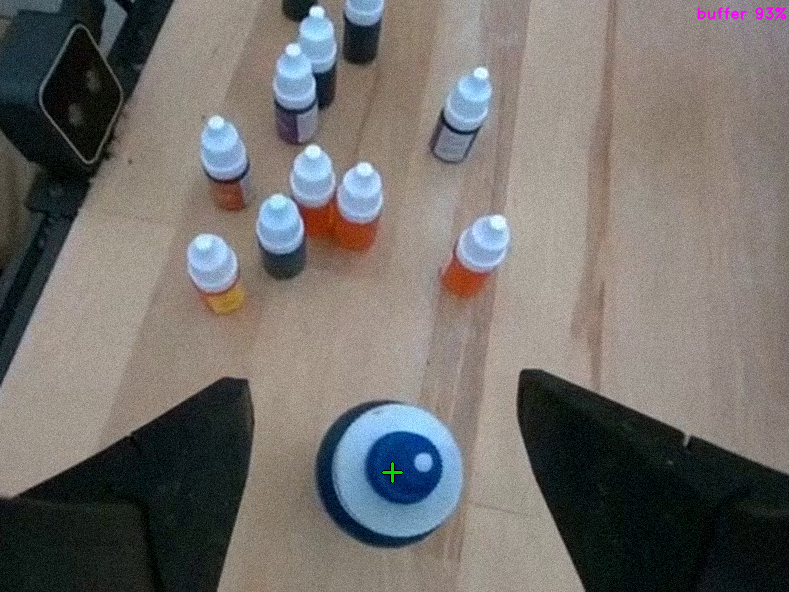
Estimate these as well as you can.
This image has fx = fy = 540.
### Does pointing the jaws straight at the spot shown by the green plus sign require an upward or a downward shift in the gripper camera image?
down

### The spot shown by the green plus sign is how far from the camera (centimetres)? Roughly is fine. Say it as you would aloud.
eleven centimetres

